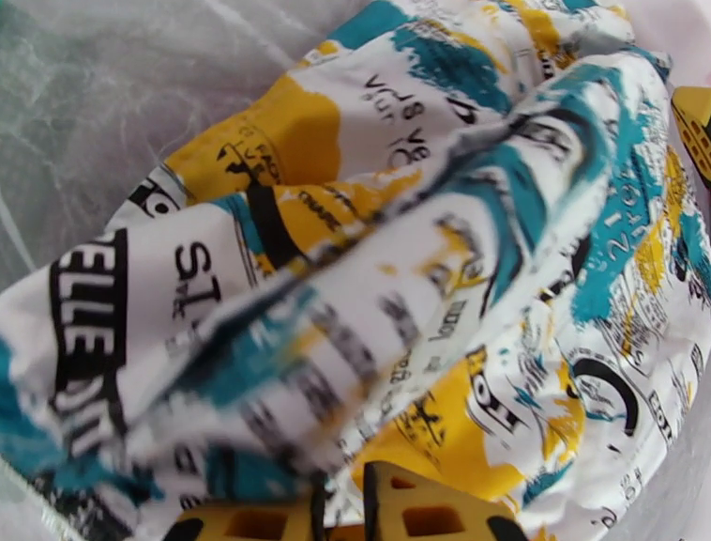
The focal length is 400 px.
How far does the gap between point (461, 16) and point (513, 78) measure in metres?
0.038

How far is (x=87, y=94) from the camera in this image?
11.2 cm

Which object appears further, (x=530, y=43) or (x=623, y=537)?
(x=623, y=537)

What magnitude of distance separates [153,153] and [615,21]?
31.3cm

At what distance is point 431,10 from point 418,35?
0.074 ft

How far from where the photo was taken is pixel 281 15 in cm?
14.1

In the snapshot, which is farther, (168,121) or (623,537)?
(623,537)

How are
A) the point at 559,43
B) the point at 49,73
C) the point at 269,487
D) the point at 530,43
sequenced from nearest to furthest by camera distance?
1. the point at 269,487
2. the point at 49,73
3. the point at 530,43
4. the point at 559,43

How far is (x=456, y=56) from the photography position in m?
0.142

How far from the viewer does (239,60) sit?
13.5 centimetres

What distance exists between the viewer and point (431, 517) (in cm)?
6.8

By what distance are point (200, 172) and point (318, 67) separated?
0.195 feet

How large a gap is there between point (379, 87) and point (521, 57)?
0.295 ft

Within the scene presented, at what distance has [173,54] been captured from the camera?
0.410 ft

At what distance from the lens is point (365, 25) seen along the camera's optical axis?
0.139m

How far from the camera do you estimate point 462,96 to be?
141 millimetres

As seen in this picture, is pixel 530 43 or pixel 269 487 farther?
pixel 530 43

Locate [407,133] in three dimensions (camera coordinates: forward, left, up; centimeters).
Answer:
(13.0, -1.8, 4.7)

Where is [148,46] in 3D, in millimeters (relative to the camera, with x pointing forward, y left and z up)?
(121, 82, 91)

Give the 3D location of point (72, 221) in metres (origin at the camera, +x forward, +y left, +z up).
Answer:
(0.112, 0.101, 0.018)

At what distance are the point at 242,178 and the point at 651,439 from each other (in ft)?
0.841

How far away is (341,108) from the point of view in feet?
0.407

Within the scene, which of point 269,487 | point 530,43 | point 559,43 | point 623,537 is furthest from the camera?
point 623,537
